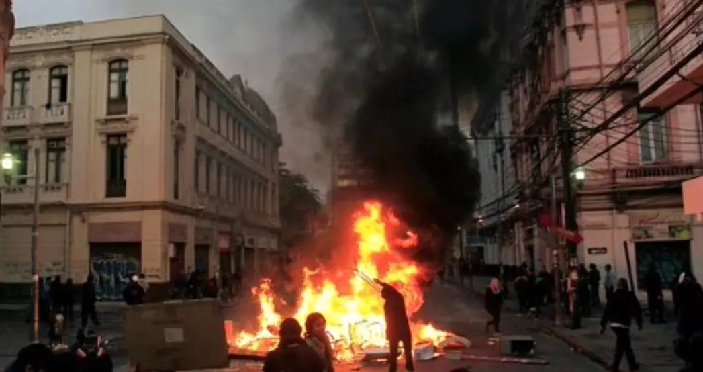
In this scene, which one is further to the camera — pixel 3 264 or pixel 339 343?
pixel 3 264

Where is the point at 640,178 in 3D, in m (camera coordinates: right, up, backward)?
(11.39, 0.28, -25.06)

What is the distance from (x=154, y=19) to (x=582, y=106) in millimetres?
18695

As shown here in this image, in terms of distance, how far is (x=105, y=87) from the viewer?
29.3 meters

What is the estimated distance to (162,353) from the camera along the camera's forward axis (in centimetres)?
557

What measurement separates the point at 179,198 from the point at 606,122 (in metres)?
21.6

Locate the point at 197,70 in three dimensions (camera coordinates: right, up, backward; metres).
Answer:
(-7.87, 5.91, -33.63)

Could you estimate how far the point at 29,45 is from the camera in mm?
29797

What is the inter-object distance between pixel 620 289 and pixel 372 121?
915 cm

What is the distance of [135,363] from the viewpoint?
17.7ft

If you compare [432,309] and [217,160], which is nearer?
[432,309]

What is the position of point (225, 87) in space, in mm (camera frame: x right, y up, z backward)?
(-7443, 5848, -38902)

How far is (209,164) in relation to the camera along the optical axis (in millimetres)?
35876

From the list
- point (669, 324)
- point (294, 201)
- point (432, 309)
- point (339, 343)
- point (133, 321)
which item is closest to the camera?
point (133, 321)

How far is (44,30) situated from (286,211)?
36067 millimetres

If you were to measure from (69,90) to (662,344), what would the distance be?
2605 cm

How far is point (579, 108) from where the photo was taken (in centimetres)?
2540

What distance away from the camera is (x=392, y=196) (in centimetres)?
1830

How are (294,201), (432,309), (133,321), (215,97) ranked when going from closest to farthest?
(133,321)
(432,309)
(215,97)
(294,201)

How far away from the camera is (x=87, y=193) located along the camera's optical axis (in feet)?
94.8

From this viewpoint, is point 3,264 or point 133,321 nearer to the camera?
point 133,321

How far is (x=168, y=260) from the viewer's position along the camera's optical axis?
95.2 ft

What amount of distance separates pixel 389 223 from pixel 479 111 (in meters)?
10.9
